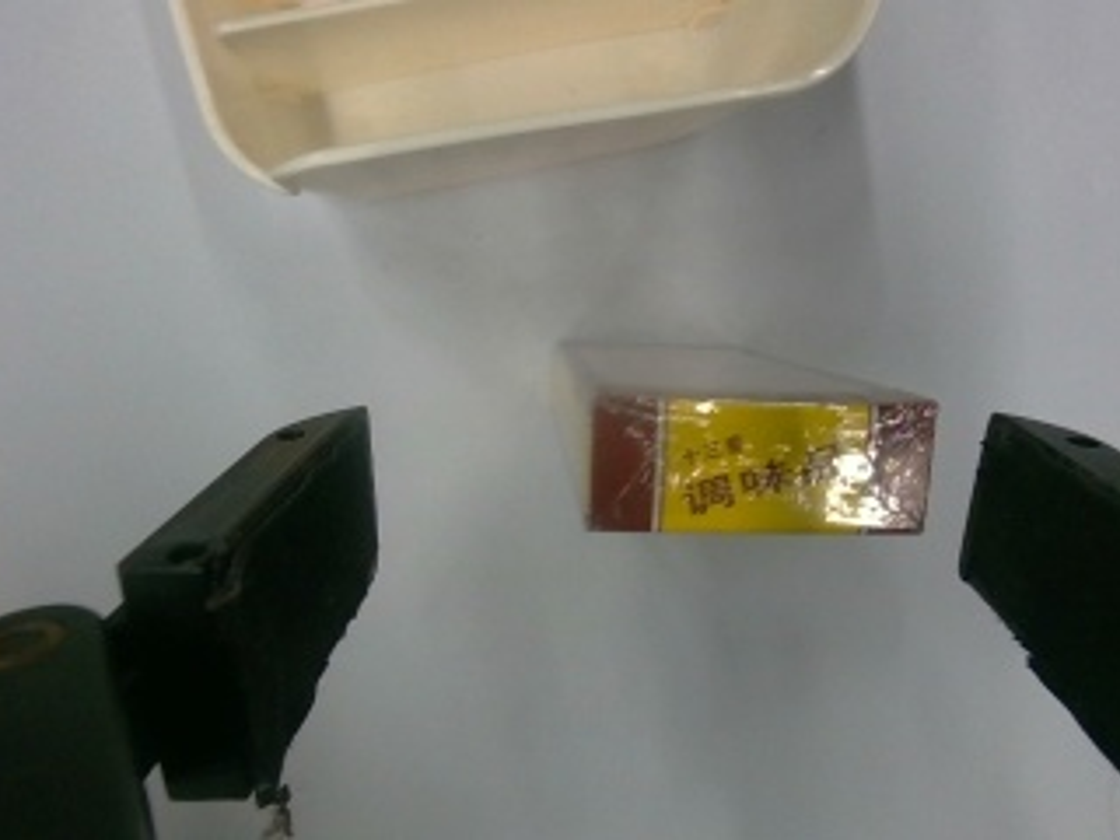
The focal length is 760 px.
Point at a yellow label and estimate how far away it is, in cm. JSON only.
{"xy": [768, 463], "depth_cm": 12.6}
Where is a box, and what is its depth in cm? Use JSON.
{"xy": [726, 442], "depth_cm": 12.5}
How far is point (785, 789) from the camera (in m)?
0.28
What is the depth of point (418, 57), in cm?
20.8
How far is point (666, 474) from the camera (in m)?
0.12
